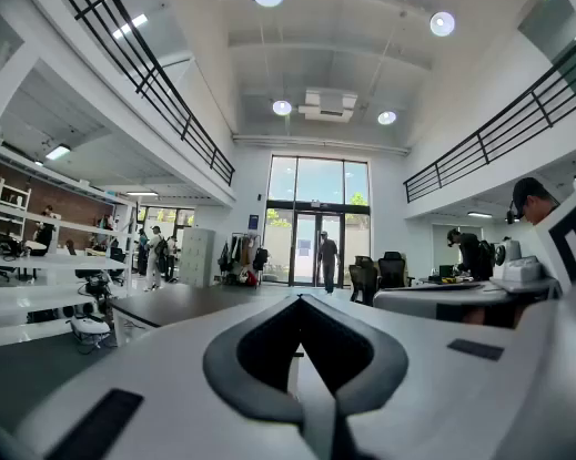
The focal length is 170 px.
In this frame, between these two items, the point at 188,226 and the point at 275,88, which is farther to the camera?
the point at 188,226

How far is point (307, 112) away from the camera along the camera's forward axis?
13.896 feet

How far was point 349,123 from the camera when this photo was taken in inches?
198.78

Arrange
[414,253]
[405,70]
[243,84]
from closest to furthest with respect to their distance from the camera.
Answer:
[405,70]
[243,84]
[414,253]

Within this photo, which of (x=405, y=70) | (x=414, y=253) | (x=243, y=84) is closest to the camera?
(x=405, y=70)

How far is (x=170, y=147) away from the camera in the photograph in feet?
7.442

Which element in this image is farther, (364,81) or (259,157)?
(259,157)

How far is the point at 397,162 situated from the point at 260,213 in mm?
5247

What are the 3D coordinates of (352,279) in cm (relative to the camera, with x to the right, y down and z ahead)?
(99.3, 79.7, 248.7)

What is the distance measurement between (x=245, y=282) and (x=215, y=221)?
6.974 ft

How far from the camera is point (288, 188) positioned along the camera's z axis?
217.78 inches

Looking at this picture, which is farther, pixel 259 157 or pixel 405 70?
pixel 259 157

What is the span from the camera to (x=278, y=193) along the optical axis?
5.519 m

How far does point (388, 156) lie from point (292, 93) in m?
4.040

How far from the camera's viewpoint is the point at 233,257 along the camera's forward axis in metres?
4.606

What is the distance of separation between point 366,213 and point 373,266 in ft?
11.575

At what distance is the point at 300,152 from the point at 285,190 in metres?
1.439

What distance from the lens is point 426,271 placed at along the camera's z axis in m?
4.685

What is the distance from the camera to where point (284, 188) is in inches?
217.89

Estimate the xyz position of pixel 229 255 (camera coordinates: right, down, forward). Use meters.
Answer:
(-1.685, 0.746, 4.729)

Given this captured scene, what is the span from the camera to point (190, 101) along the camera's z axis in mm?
2787

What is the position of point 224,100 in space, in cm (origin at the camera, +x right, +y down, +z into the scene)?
(-188.2, -365.9, 385.3)

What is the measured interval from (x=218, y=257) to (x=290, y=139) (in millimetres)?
4455
